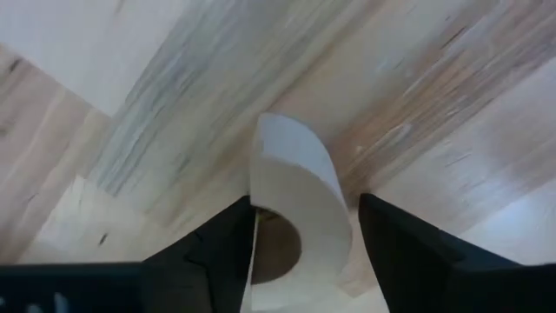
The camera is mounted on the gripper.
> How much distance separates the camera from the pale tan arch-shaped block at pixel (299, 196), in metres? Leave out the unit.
0.082
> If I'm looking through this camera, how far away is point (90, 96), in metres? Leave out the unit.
0.091
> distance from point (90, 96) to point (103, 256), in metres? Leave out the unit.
0.075
